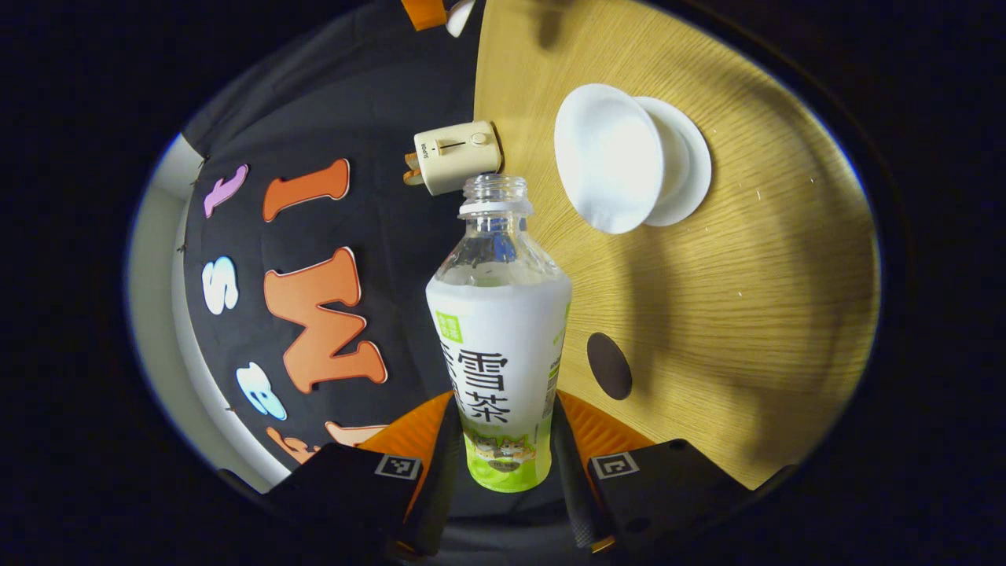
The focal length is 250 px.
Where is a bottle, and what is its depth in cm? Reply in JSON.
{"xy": [501, 288], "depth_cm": 7.7}
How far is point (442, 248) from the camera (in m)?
0.55
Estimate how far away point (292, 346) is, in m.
0.44
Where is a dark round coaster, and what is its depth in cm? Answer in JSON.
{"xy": [609, 366], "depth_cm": 23.5}
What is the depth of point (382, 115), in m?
0.46
